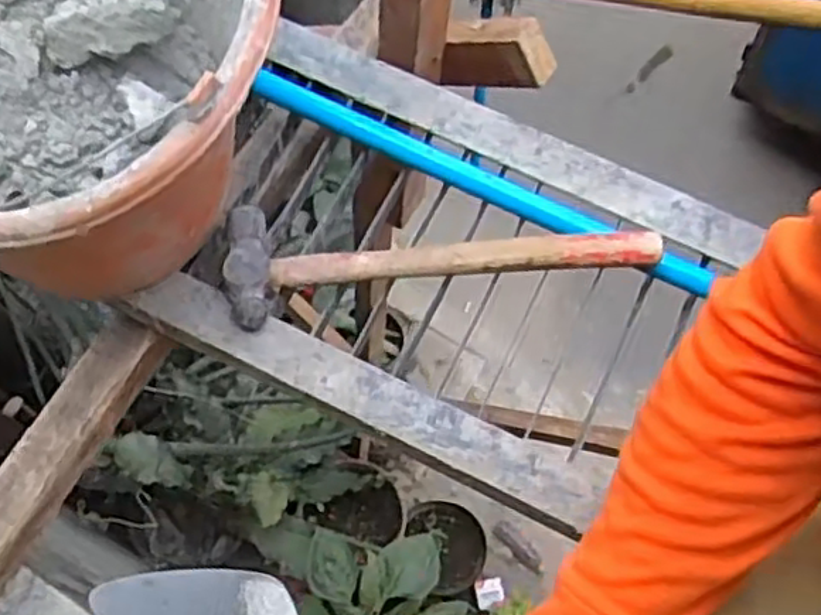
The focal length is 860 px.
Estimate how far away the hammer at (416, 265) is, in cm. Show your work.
Opposite edges: (231, 239), (660, 263)
Actual span across the view ≈ 30.5 cm
Span in pixels = sqrt((660 - 231)^2 + (263 - 239)^2) = 430 px
Distance = focal length * actual span / span in pixels = 860 * 30.5 / 430 = 61.0 cm
